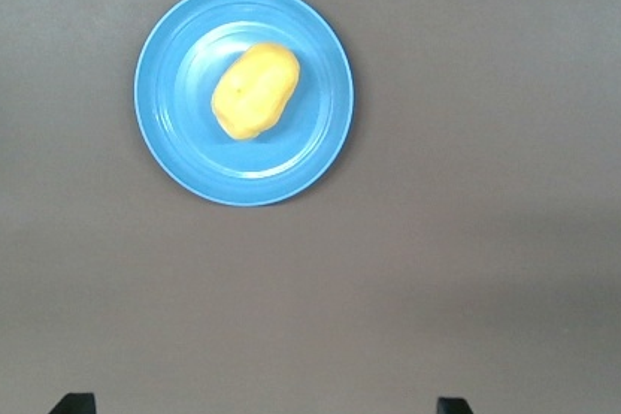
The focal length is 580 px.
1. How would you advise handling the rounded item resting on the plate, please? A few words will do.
Grasp gently around its narrower sides.
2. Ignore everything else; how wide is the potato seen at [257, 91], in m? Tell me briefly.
The physical width of the potato seen at [257, 91] comes out to 0.060 m.
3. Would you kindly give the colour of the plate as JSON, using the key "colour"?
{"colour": "blue"}
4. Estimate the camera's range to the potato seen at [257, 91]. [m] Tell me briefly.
The potato seen at [257, 91] appears at a camera distance of 0.491 m.
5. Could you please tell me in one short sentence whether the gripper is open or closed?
The gripper is open.
